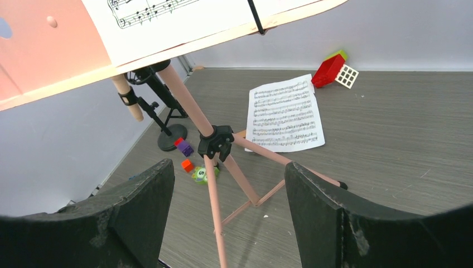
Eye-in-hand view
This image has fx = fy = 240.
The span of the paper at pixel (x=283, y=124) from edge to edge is 21.1 cm.
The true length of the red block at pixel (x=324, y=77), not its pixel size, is 11.6 cm.
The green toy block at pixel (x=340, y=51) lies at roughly 72.6 cm from the camera.
